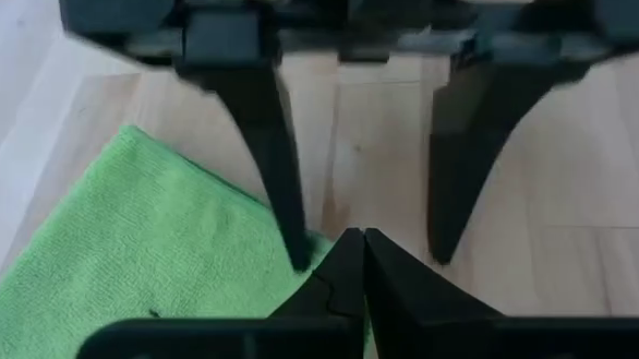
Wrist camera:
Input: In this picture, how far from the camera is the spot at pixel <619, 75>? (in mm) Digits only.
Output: 170
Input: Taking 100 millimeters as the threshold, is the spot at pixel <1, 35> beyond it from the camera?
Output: Yes
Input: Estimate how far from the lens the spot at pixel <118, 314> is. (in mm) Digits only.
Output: 180
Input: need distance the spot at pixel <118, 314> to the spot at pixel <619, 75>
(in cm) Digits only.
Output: 27.9
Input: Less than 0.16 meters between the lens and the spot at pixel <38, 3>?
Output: No
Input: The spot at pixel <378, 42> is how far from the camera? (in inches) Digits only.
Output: 4.7
